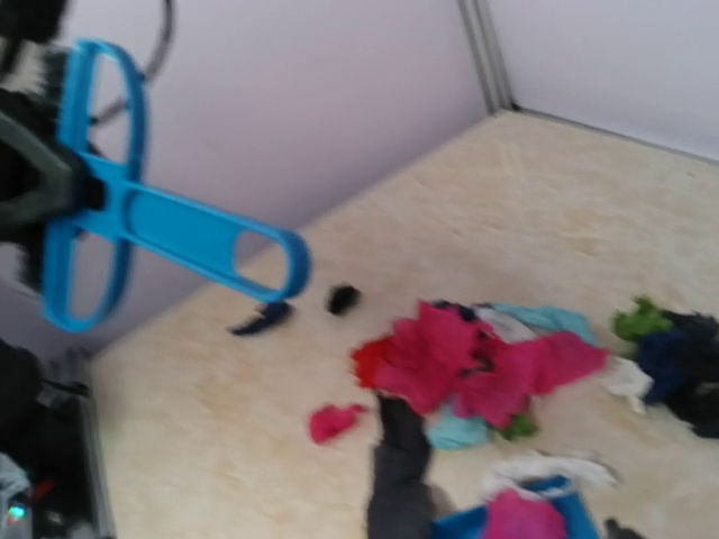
Operator: what depth is point (162, 220) at
Robot: 0.165 metres
Operator: What depth would a depth sensor at the camera report for point (470, 25)?
Robot: 0.825 metres
Operator: How far away from the viewer does point (487, 347) sit?
Robot: 0.419 metres
